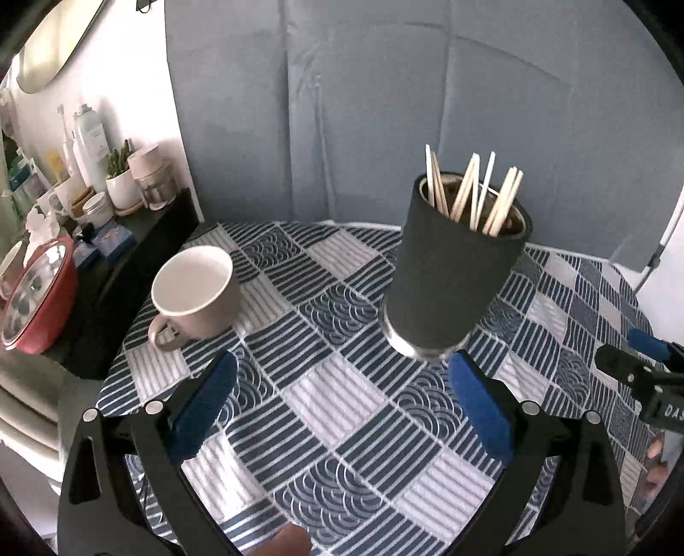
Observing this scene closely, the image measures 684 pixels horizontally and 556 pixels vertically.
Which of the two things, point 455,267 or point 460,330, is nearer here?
point 455,267

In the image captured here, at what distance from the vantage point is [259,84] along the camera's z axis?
265mm

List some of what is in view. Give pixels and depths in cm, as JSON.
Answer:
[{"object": "patterned tablecloth", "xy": [342, 406], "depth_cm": 23.2}, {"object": "beige mug", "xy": [197, 287], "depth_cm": 27.7}, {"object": "dark shelf", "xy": [141, 238], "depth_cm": 29.2}, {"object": "dark tumbler", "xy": [452, 270], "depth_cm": 18.6}, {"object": "grey-blue backdrop", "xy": [406, 106], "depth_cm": 27.6}]

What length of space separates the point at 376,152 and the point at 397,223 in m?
0.13

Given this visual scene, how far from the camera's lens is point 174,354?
0.837ft

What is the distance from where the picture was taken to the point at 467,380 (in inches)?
3.58

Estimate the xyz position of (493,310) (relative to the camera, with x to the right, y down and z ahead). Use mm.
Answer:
(206, 43, 314)

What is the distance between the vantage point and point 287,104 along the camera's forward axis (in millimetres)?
287

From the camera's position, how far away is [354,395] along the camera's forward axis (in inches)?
9.44

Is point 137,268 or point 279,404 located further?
point 137,268

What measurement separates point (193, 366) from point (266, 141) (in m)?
0.31

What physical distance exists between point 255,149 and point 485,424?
39.8 centimetres

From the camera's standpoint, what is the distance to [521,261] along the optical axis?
383 mm

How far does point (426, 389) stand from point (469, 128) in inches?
12.96

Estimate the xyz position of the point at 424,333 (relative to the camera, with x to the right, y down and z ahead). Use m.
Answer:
(0.083, 0.054, 0.250)

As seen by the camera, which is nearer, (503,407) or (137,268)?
(503,407)

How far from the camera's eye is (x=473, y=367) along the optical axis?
0.298 feet

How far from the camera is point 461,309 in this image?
212 millimetres
